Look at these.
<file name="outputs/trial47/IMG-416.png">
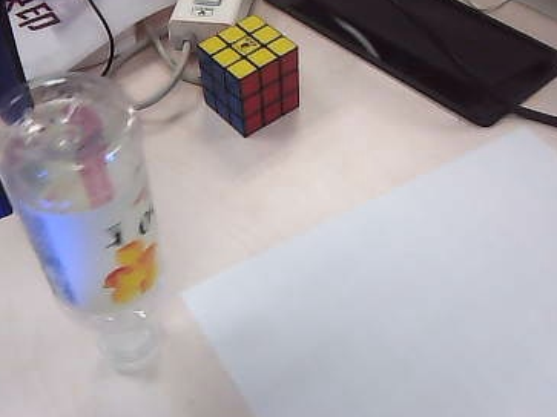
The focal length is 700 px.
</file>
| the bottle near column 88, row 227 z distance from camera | 314 millimeters. |
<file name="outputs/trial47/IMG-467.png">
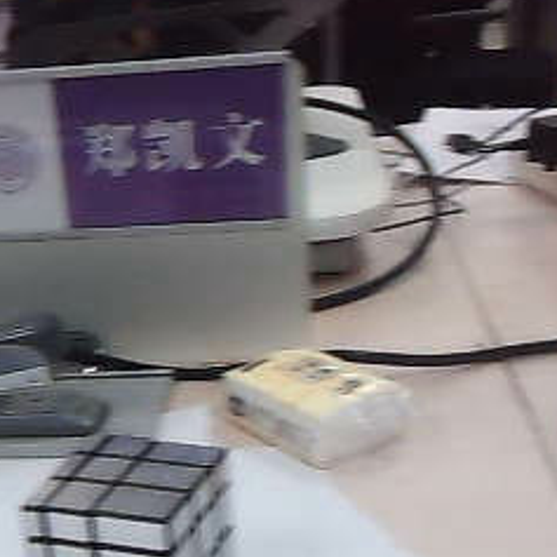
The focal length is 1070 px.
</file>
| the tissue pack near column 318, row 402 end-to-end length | 80 millimeters. |
